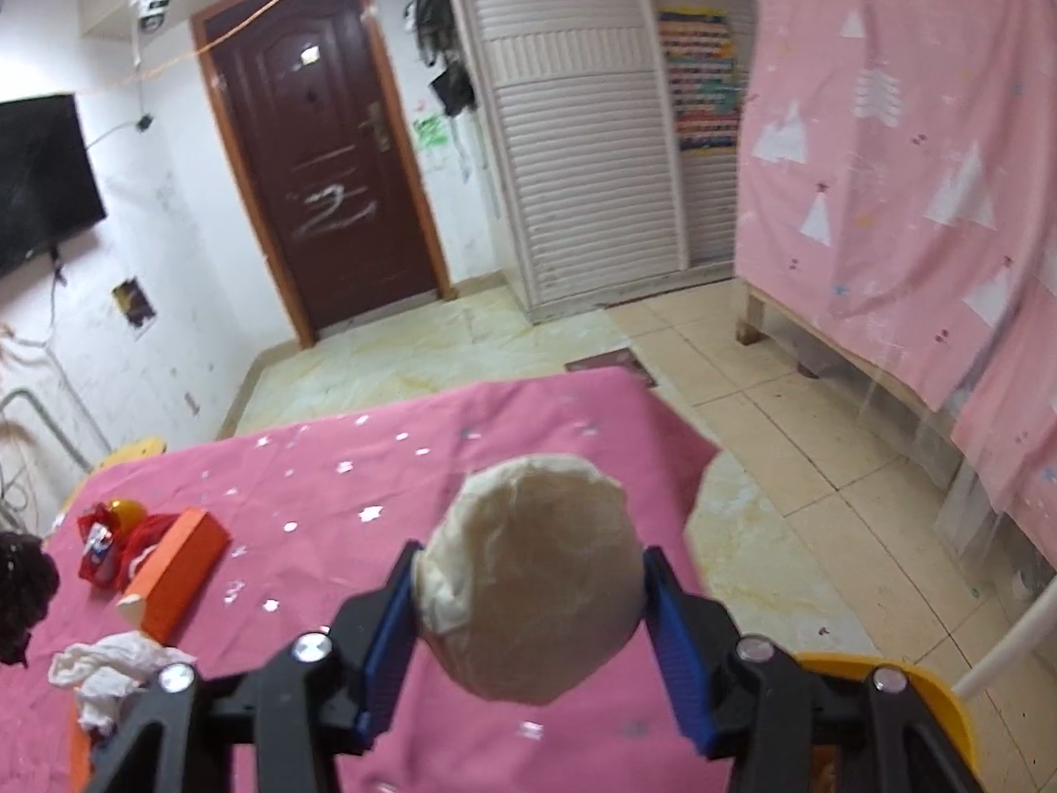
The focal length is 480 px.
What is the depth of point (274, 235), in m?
2.052
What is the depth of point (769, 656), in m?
0.072
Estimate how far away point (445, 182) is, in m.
2.114
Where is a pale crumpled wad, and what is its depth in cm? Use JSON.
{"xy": [529, 576], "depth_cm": 9.2}
